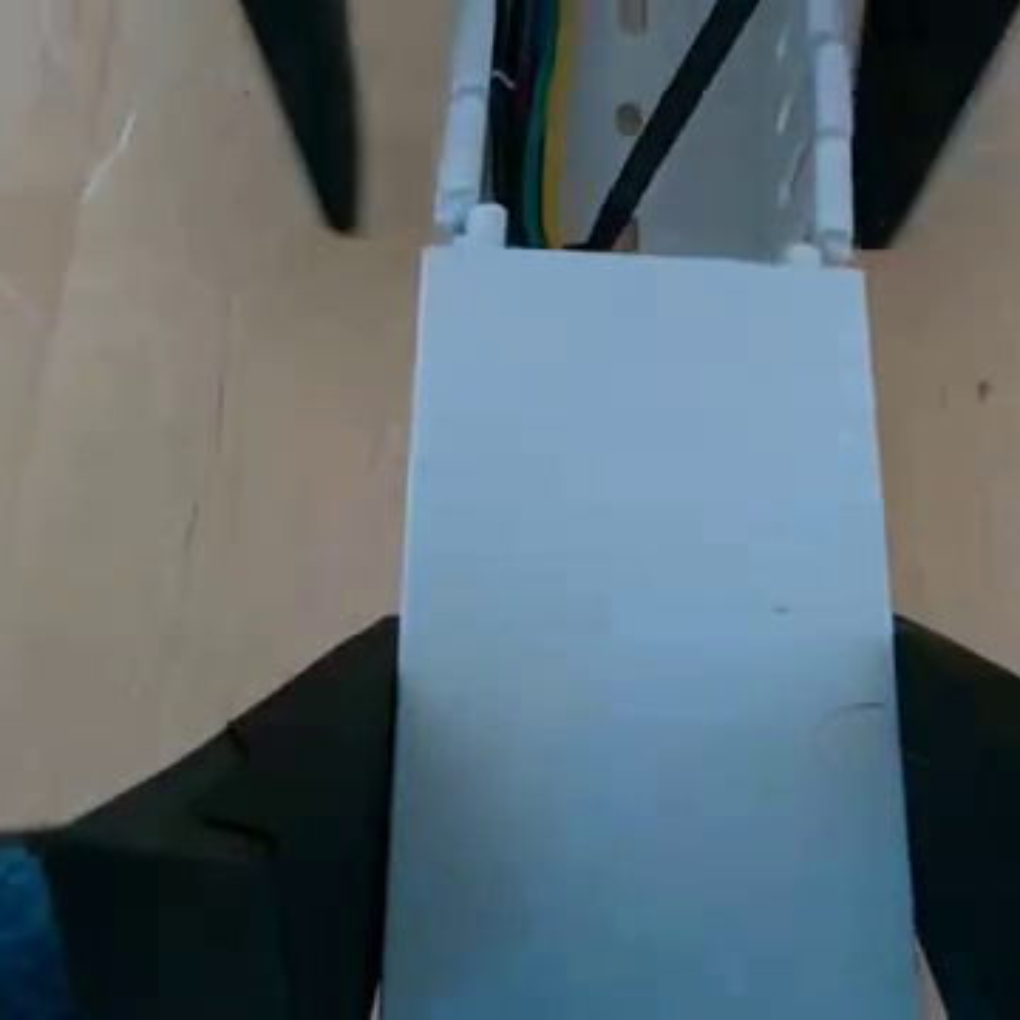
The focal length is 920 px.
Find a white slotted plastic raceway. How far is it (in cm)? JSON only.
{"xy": [650, 570], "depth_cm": 9.0}
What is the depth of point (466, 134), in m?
0.108
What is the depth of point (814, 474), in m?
0.094
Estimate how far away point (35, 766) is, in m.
0.124
